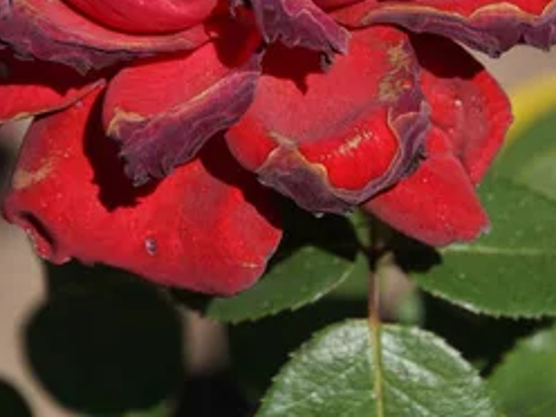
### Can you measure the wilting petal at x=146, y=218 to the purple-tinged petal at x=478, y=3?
around 2.1 inches

